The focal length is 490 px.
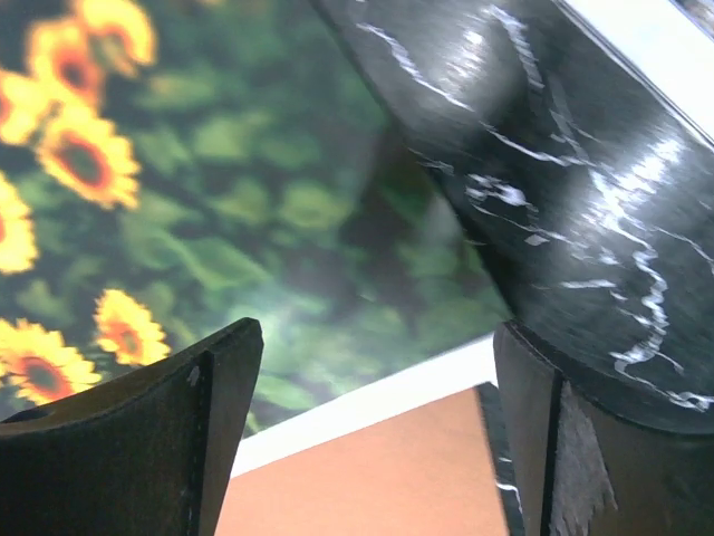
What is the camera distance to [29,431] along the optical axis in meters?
0.065

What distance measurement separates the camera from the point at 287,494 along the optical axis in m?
0.267

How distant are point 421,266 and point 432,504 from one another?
0.130 metres

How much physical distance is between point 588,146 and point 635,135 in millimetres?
15

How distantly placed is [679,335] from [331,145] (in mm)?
149

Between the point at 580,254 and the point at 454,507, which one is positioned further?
the point at 454,507

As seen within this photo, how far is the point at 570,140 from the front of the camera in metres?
0.156

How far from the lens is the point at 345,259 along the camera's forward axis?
19.9cm

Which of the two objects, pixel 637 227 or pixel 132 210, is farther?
pixel 132 210

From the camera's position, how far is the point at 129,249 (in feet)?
0.753

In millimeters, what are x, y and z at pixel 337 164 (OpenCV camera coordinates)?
(-7, -39, 184)

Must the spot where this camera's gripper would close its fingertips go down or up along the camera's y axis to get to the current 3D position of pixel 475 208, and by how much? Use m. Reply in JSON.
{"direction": "up", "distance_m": 0.041}

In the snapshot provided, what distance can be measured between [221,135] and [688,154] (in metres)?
0.167

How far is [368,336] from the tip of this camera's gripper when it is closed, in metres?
0.063

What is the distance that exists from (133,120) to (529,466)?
0.628 ft

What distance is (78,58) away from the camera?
0.653ft

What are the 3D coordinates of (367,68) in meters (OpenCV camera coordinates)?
(0.004, -0.069, 0.168)

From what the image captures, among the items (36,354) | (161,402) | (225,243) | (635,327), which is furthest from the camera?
(36,354)

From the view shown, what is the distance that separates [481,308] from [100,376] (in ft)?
0.680

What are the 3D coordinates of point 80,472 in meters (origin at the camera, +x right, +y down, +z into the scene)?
(-0.037, 0.028, 0.068)

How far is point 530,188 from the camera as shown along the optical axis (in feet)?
0.545

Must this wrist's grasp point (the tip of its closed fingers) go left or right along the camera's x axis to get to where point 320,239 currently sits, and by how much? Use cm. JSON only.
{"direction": "left", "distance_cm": 2.0}

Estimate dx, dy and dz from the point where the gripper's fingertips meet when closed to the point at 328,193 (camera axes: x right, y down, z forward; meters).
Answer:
(-0.017, -0.048, 0.041)

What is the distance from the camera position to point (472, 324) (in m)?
0.194

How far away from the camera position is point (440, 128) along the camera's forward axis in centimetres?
16.8

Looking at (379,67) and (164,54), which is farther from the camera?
(164,54)

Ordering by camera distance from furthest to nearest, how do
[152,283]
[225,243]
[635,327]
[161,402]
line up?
[152,283], [225,243], [635,327], [161,402]
